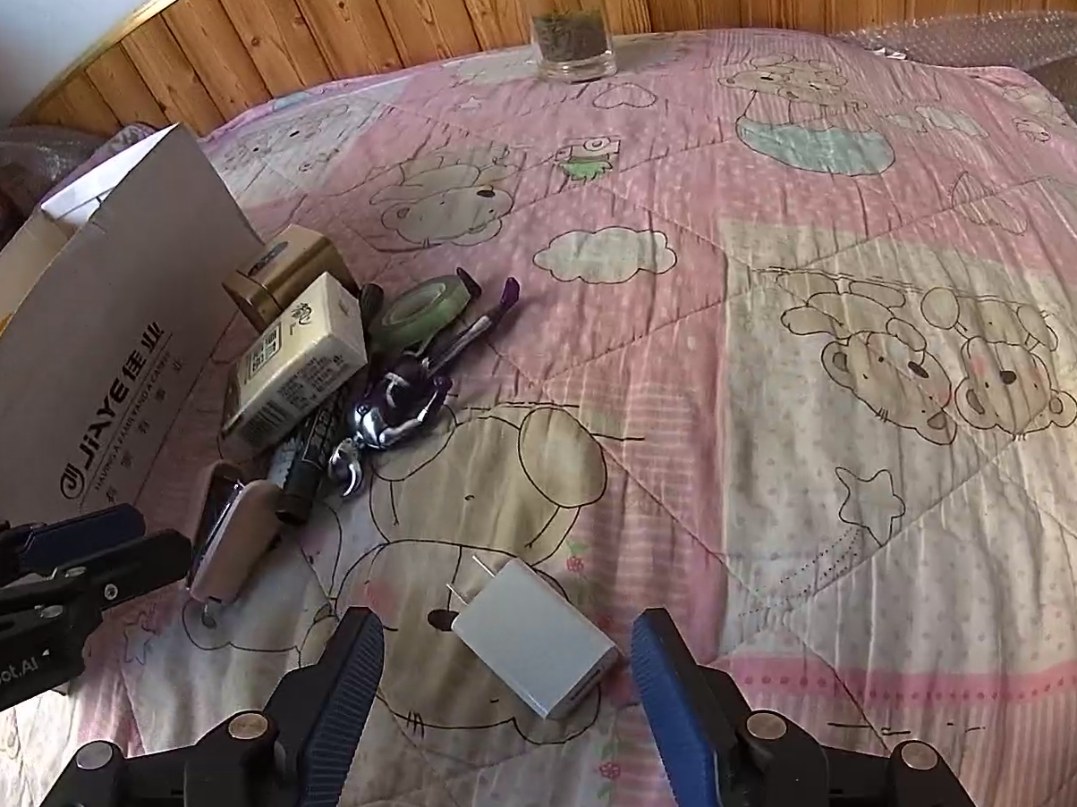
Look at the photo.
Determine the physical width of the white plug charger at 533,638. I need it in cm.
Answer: around 3.0 cm
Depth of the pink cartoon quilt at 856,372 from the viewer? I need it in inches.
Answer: around 7.3 in
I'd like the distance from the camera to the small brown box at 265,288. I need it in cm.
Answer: around 23.4 cm
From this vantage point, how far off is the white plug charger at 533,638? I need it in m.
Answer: around 0.154 m
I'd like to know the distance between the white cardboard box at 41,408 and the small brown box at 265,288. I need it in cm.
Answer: around 12.8 cm
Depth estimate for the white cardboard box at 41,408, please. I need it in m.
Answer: around 0.190 m
